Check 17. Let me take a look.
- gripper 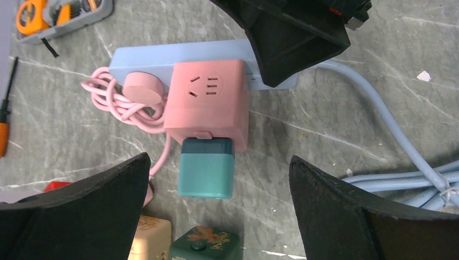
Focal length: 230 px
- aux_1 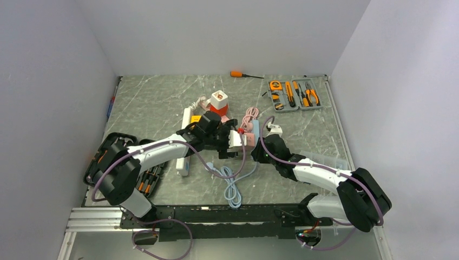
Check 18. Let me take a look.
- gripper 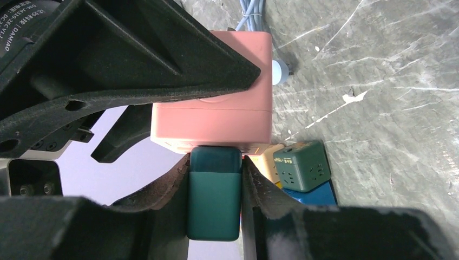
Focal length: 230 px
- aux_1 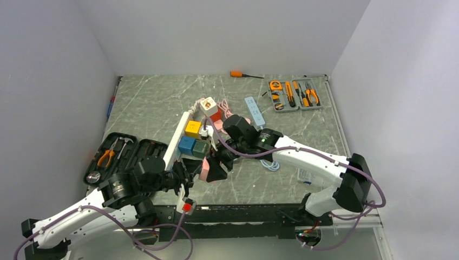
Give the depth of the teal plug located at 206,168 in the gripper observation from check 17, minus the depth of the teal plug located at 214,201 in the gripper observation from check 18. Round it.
6 centimetres
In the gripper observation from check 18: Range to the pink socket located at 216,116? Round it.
~11 centimetres
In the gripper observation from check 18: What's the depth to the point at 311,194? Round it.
~32 centimetres
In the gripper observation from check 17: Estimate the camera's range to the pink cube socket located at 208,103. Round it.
~17 centimetres
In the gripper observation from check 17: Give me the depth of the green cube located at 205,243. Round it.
~22 centimetres
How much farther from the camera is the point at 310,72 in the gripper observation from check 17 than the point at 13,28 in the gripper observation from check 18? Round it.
12 centimetres
